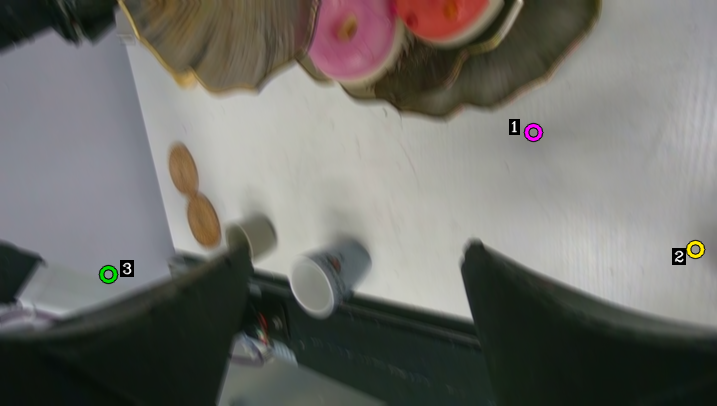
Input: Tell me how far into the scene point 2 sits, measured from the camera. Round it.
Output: Approximately 0.27 m.
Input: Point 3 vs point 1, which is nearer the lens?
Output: Point 1.
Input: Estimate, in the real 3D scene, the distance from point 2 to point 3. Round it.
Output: Approximately 0.92 m.
